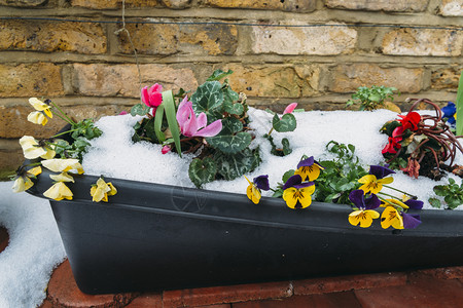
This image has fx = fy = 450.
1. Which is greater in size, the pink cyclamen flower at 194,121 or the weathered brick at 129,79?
the weathered brick
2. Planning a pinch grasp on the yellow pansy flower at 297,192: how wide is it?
approximately 0.038 m
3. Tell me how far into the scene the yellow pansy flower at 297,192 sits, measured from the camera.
approximately 0.516 m
